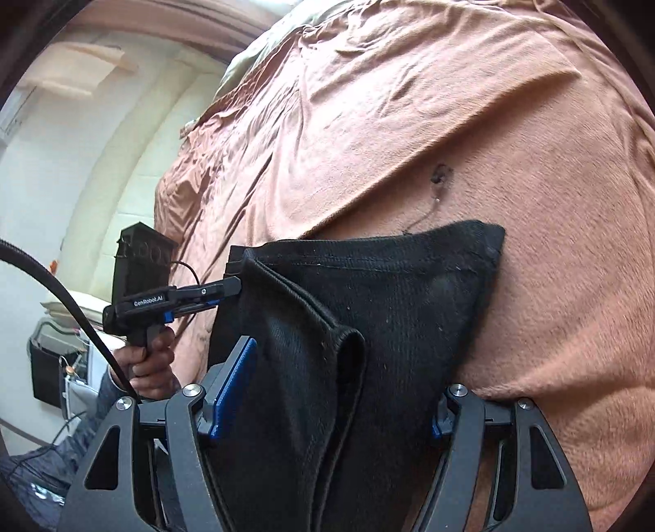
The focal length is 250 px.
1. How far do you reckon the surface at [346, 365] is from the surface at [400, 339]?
about 31 mm
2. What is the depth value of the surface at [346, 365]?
about 125 mm
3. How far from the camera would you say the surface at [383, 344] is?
about 123 mm
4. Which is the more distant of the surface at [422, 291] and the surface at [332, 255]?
the surface at [332, 255]
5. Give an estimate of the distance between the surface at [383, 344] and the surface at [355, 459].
about 66 mm
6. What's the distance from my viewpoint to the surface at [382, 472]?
about 96 mm
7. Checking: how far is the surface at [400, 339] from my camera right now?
about 117 mm
